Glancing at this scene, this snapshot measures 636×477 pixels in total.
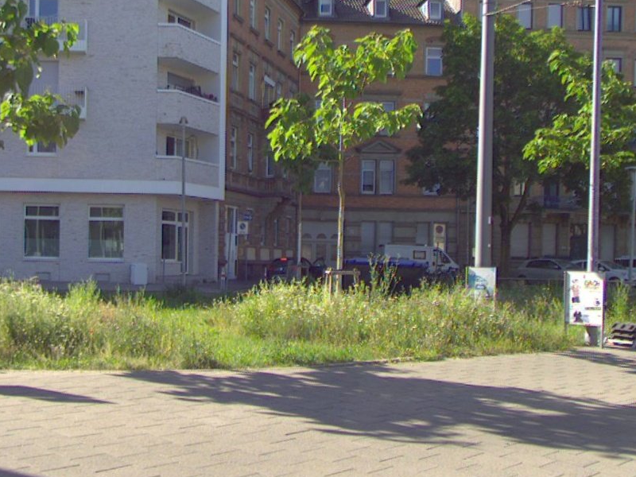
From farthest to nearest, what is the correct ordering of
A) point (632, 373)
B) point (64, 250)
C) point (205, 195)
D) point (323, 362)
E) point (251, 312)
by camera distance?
point (205, 195)
point (64, 250)
point (251, 312)
point (632, 373)
point (323, 362)

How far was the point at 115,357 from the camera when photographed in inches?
353

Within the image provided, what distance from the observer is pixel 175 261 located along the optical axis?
3576 cm

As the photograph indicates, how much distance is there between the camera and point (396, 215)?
51367 mm

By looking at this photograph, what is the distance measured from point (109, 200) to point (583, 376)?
2650 cm

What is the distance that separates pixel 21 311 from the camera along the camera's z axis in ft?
31.3

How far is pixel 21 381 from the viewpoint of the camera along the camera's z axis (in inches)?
289

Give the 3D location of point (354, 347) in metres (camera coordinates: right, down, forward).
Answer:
(0.48, 1.47, 11.18)

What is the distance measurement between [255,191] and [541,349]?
98.6 ft

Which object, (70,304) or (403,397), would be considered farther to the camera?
(70,304)

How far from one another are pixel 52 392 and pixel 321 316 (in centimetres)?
585

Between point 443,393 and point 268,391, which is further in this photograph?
point 443,393

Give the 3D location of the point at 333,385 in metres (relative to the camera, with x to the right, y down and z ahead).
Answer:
(0.14, 1.48, 8.29)

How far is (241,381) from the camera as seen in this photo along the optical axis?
814cm

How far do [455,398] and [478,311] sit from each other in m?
6.22

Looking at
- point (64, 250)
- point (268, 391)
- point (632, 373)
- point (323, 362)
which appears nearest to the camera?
point (268, 391)

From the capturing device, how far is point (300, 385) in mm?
8227

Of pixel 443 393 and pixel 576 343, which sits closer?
pixel 443 393

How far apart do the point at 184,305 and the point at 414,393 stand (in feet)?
37.9

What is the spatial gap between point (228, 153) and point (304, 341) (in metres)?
27.8

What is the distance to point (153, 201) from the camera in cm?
3396

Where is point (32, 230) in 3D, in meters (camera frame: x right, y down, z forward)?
(-13.91, -0.45, 37.08)

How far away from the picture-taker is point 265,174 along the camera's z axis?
43.1 m
